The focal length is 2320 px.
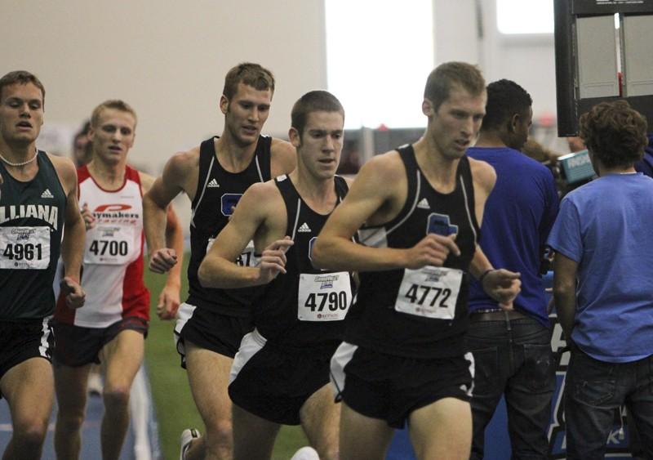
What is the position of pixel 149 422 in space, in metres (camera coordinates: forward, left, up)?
(16.67, 1.27, -1.38)

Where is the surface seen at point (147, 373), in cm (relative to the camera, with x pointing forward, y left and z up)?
(2058, 159, -127)

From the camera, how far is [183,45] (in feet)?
126

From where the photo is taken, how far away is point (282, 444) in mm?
14969

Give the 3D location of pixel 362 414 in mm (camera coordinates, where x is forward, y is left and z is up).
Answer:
(7926, -124, -629)

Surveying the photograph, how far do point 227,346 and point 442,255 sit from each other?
3.47 metres

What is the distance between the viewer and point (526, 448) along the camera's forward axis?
9.80m

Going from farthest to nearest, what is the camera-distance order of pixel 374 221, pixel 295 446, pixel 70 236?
1. pixel 295 446
2. pixel 70 236
3. pixel 374 221

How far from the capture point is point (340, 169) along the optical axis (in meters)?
36.8

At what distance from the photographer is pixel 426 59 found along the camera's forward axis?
39719 mm

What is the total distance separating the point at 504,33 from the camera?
40656 mm

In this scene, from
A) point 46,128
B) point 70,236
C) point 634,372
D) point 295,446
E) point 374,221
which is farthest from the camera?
point 46,128

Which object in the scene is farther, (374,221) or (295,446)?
(295,446)

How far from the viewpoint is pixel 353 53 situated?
3941 cm

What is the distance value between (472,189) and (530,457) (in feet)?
6.80

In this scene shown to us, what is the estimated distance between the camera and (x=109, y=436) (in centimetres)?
1262

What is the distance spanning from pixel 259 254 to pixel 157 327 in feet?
52.6

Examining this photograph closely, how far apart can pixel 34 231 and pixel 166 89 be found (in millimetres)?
27706

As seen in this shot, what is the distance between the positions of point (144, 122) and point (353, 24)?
13.5ft

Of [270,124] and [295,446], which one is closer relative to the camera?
[295,446]

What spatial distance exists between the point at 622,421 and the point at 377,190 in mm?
3976

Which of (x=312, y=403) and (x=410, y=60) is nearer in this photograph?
(x=312, y=403)

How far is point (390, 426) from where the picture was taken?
795 centimetres
